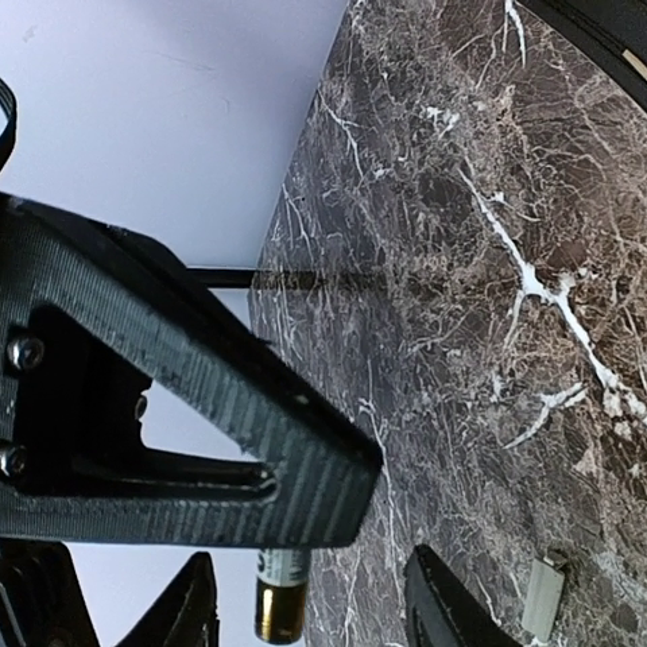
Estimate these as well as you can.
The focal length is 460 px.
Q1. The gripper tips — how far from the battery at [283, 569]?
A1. 22 millimetres.

